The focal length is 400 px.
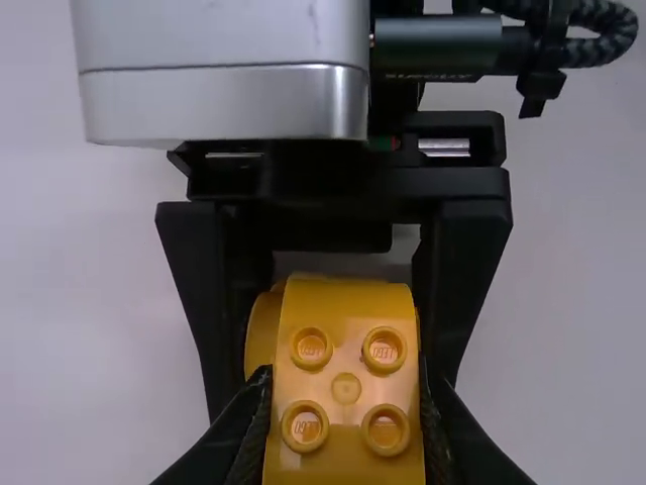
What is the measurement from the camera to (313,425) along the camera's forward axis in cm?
8.2

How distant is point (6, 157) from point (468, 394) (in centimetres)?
27.6

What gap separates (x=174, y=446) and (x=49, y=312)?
3.32 inches

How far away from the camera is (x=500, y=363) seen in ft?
0.492

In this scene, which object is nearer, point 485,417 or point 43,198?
point 485,417

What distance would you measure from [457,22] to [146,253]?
6.44 inches

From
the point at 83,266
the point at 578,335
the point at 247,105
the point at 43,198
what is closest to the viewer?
the point at 247,105

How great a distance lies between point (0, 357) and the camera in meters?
0.158

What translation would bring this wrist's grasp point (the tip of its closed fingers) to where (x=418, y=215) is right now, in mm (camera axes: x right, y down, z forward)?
(25, -43, 20)

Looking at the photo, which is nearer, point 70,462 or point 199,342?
point 199,342

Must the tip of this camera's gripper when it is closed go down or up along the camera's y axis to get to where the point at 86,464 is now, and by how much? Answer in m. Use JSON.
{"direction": "down", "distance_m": 0.040}

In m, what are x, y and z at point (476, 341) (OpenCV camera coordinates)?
(0.057, 0.037, 0.156)

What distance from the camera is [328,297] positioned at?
0.098 meters

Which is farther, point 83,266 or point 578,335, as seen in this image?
point 83,266

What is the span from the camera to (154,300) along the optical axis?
0.170 m

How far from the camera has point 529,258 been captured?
0.581 feet

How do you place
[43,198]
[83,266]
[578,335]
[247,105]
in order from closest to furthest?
1. [247,105]
2. [578,335]
3. [83,266]
4. [43,198]

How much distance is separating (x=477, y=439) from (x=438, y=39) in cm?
7.1

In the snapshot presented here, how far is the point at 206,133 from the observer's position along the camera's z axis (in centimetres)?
5.9

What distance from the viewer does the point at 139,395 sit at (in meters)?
0.147

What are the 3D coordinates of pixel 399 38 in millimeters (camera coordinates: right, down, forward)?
(13, -39, 74)

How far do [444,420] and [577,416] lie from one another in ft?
0.338

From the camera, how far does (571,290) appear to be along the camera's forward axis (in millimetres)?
167

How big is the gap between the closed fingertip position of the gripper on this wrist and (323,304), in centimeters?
2.1

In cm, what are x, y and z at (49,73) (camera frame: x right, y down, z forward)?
(-20.2, -12.4, 28.0)

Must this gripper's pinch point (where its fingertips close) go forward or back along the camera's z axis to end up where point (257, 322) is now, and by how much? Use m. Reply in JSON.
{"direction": "forward", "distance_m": 0.022}

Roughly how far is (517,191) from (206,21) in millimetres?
185
